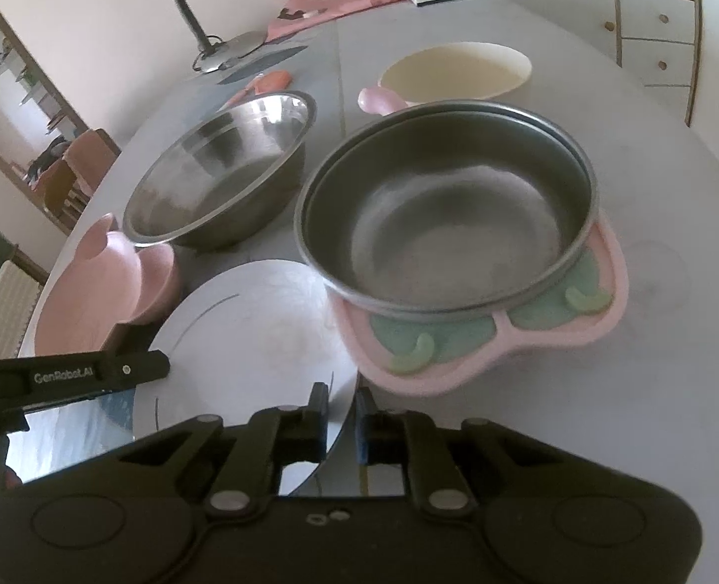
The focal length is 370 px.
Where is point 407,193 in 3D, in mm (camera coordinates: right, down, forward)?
(26, -53, 193)

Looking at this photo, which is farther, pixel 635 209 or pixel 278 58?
pixel 278 58

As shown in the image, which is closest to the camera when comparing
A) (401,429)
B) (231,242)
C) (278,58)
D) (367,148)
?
(401,429)

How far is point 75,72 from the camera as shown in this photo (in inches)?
31.19

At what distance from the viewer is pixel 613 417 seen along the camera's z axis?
13.1cm

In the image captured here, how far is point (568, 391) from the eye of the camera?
14.6 centimetres

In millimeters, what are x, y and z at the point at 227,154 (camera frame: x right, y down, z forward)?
(-127, -136, 328)

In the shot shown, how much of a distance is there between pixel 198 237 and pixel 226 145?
0.440 ft

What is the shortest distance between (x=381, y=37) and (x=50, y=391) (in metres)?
0.582

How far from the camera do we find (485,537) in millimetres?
45

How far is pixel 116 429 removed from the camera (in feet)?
0.714

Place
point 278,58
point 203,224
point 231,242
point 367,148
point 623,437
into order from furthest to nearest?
point 278,58, point 231,242, point 203,224, point 367,148, point 623,437

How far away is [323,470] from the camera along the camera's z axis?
16.2 centimetres

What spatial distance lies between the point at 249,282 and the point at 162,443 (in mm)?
138

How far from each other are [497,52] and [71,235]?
25.01 inches

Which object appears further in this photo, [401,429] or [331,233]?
[331,233]

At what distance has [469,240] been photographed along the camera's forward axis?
0.179m

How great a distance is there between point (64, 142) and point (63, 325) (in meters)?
4.063

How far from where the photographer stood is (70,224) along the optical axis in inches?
30.71

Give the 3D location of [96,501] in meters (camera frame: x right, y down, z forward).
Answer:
(-0.045, 0.036, 0.044)

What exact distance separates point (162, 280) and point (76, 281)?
177mm

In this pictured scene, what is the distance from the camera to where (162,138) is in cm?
53.0

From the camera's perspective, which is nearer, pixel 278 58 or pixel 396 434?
pixel 396 434
